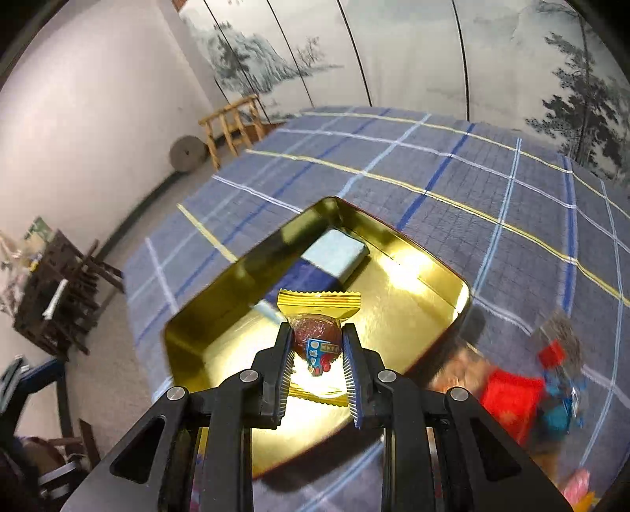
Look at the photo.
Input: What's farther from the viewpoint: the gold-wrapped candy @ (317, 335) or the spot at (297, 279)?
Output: It's the spot at (297, 279).
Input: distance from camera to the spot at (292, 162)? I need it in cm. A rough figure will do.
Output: Estimated at 43 centimetres.
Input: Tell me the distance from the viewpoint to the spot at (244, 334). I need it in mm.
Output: It's roughly 239 millimetres from the lens.
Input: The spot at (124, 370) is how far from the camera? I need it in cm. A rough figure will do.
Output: Depth: 107 centimetres.
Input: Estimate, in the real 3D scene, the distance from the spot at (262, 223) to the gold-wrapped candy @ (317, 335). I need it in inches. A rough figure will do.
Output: Looks like 10 inches.
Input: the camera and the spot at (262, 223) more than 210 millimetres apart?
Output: Yes
